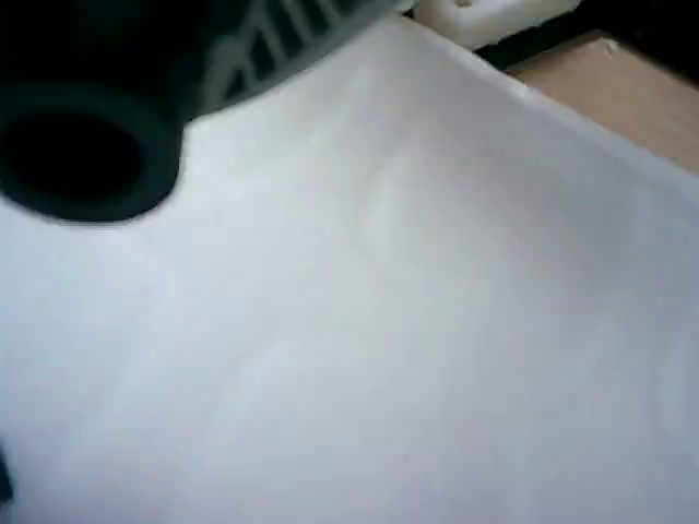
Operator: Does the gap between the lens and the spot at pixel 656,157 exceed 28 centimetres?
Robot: Nope.
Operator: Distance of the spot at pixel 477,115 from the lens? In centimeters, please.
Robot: 19.2 centimetres.
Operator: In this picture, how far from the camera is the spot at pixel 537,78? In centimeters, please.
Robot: 18.7 centimetres.
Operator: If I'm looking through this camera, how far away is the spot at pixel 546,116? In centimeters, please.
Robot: 19.2 centimetres.
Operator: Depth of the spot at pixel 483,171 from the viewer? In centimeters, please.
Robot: 20.1 centimetres.
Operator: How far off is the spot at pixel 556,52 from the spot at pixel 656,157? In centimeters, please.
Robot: 6.0 centimetres.
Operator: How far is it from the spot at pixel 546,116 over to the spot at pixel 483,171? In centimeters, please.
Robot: 3.1 centimetres.
